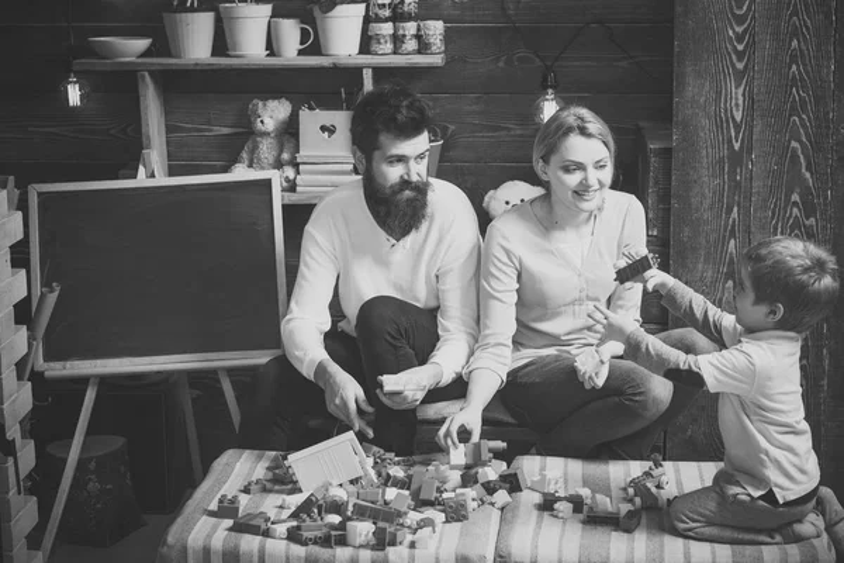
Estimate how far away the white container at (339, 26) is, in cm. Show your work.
Opposite edges: (339, 4), (339, 56)
True span ≈ 14.5 cm
Span in the image = 56 - 4 = 52 px
Focal length ≈ 1250 px
Depth = focal length * true span / span in the image = 1250 * 14.5 / 52 = 348.6 cm
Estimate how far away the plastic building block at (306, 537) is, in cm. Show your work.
Opposite edges: (288, 535), (326, 537)
True span ≈ 7.5 cm
Span in the image = sqrt((326 - 288)^2 + (537 - 535)^2) = 38 px
Depth = focal length * true span / span in the image = 1250 * 7.5 / 38 = 246.7 cm
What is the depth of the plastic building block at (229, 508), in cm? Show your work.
Opposite edges: (226, 494), (226, 518)
True span ≈ 5.0 cm
Span in the image = 518 - 494 = 24 px
Depth = focal length * true span / span in the image = 1250 * 5.0 / 24 = 260.4 cm
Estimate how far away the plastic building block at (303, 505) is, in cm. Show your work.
Opposite edges: (288, 518), (314, 493)
True span ≈ 7.3 cm
Span in the image = sqrt((314 - 288)^2 + (518 - 493)^2) = 36 px
Depth = focal length * true span / span in the image = 1250 * 7.3 / 36 = 253.5 cm
